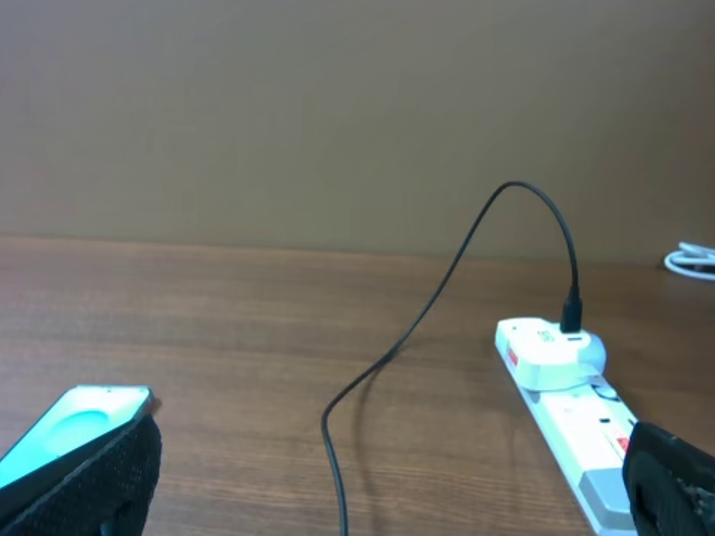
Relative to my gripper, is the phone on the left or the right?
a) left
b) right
a)
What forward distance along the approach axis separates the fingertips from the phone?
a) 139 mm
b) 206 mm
b)
